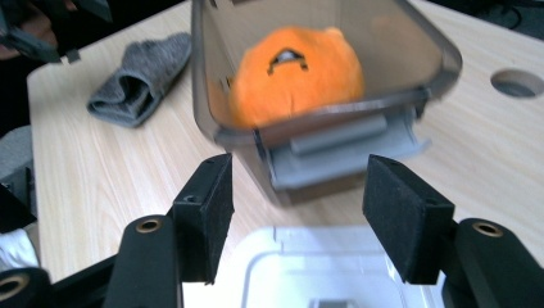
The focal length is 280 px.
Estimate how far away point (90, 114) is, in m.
0.406
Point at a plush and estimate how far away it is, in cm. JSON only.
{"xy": [299, 75], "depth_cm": 20.7}
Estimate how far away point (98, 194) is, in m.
0.314
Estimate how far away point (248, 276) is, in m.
0.231
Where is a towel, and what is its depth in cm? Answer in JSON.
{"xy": [125, 100], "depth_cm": 39.1}
